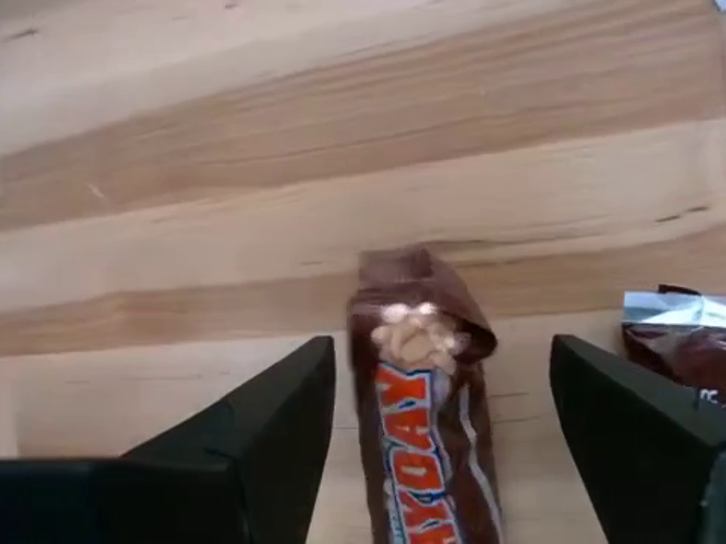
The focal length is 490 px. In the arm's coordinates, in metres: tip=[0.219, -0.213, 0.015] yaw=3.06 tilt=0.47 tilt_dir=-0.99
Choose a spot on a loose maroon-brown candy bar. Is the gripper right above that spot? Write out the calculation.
Loose maroon-brown candy bar: at (422, 408)
Where the gripper would land: (452, 354)
Gap right in the image ≈ -0.003 m
Gap up in the image ≈ -0.010 m
Image right, in the arm's axes = (cos(yaw), sin(yaw)) = (cos(3.06), sin(3.06)) = (-0.997, 0.082)
Image up, in the arm's axes = (-sin(yaw), cos(yaw)) = (-0.082, -0.997)
Move = gap right × image right + gap up × image up = -0.003 × (-0.997, 0.082) + (-0.010) × (-0.082, -0.997) = (0.004, 0.010) m
Goal = tip + move = (0.219, -0.213) + (0.004, 0.010) = (0.223, -0.203) m
Length of the move = √(0.004² + 0.010²) = 0.011 m
Lined up (within 0.02 m)? 0.011 < 0.02, so yes
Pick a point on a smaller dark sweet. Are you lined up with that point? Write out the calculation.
Smaller dark sweet: at (705, 348)
Where the gripper would land: (452, 354)
Gap right in the image ≈ 0.055 m
Gap up in the image ≈ 0.000 m
Image right, in the arm's axes = (cos(yaw), sin(yaw)) = (cos(3.06), sin(3.06)) = (-0.997, 0.082)
Image up, in the arm's axes = (-sin(yaw), cos(yaw)) = (-0.082, -0.997)
Move = gap right × image right + gap up × image up = 0.055 × (-0.997, 0.082) + 0.000 × (-0.082, -0.997) = (-0.055, 0.005) m
Goal = tip + move = (0.219, -0.213) + (-0.055, 0.005) = (0.164, -0.208) m
Length of the move = √((-0.055)² + 0.005²) = 0.055 m
Lined up (within 0.02 m)? 0.055 ≥ 0.02, so no
